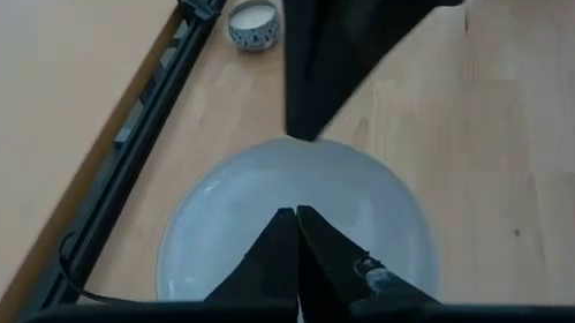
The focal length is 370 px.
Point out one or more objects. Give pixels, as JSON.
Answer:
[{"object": "small round cream puck", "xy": [254, 25]}]

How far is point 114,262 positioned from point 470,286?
280 mm

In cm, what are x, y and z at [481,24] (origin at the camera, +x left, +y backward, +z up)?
(-20.6, -40.9, 14.6)

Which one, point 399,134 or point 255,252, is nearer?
point 255,252

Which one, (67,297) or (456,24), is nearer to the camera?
(67,297)

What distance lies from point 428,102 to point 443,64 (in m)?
0.05

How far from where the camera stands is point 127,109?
383mm

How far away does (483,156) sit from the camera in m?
0.32

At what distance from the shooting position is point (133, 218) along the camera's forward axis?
1.092 feet

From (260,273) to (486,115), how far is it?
1.098 feet

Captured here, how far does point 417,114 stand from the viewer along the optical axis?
0.35 m

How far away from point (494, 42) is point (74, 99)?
447 mm

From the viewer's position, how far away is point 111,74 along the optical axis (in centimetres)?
40.3

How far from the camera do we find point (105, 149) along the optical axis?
1.175 feet

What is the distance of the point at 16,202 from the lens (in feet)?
1.05

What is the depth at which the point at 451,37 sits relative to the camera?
404mm

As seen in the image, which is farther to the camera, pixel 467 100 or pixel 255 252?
pixel 467 100

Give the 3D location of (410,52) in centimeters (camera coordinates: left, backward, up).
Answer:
(-12.9, -40.1, 11.5)
